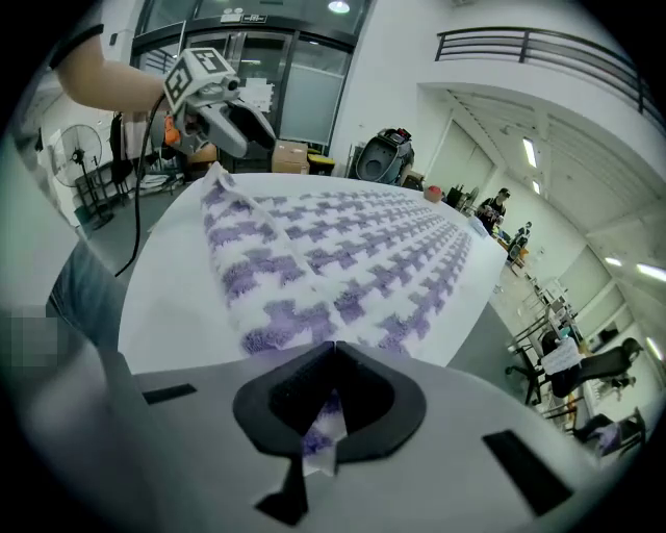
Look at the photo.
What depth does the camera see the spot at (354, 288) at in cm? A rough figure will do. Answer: 16 centimetres
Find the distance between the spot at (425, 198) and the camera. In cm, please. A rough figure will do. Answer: 71 centimetres
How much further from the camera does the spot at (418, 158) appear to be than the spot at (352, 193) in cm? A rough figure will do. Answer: 252 centimetres
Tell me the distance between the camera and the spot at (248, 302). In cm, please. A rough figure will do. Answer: 12 centimetres
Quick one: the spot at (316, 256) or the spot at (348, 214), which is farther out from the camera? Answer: the spot at (348, 214)
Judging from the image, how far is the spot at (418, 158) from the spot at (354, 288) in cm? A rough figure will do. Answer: 410 centimetres
